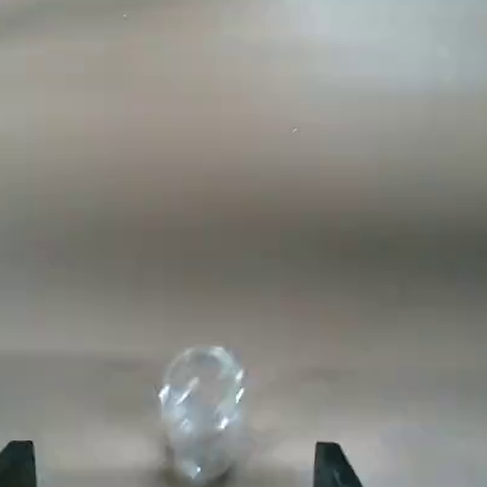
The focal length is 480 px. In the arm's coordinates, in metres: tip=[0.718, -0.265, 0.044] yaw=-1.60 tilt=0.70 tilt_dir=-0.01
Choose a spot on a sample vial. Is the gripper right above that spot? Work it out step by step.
Sample vial: pixel (202, 414)
Spot straight below the gripper: (186, 477)
Gap right in the image ≈ 0.006 m
Gap up in the image ≈ 0.026 m
Image right, in the arm's axes = (cos(yaw), sin(yaw)) = (cos(-1.60), sin(-1.60)) = (-0.029, -1.000)
Image up, in the arm's axes = (-sin(yaw), cos(yaw)) = (1.000, -0.029)
Move = gap right × image right + gap up × image up = 0.006 × (-0.029, -1.000) + 0.026 × (1.000, -0.029) = (0.026, -0.007) m
New position = tip + move = (0.718, -0.265) + (0.026, -0.007) = (0.744, -0.272) m
Distance to move = √(0.026² + (-0.007)²) = 0.027 m
Lined up (within 0.02 m)? 0.027 ≥ 0.02, so no
